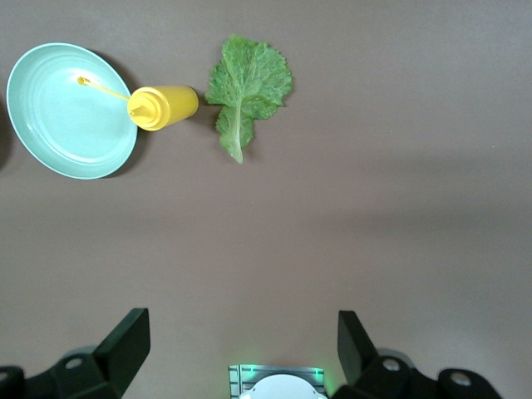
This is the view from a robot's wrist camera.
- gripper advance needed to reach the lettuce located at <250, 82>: 31 centimeters
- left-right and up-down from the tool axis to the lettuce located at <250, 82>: left 1 centimeter; up 19 centimeters
